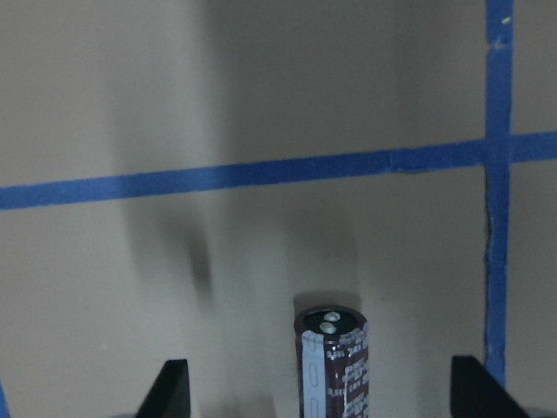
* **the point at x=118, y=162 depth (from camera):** 7.1 inches.
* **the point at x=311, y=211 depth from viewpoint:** 7.1 inches.
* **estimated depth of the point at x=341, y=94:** 6.7 inches.
